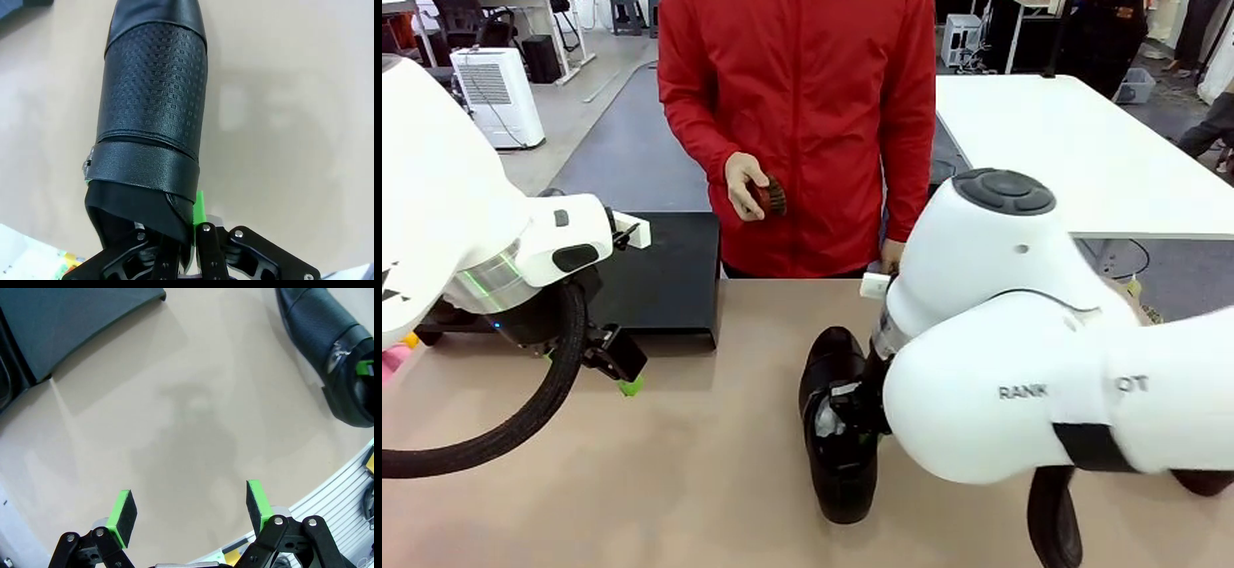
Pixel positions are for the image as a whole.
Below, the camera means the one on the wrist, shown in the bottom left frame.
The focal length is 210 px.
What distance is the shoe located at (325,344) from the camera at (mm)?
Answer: 218 mm
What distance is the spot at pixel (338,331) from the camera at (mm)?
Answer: 197 mm
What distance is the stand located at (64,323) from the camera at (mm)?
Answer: 224 mm
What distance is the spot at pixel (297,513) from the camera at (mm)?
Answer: 481 mm
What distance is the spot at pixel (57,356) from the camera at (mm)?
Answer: 236 mm
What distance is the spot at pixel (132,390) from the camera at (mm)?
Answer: 306 mm
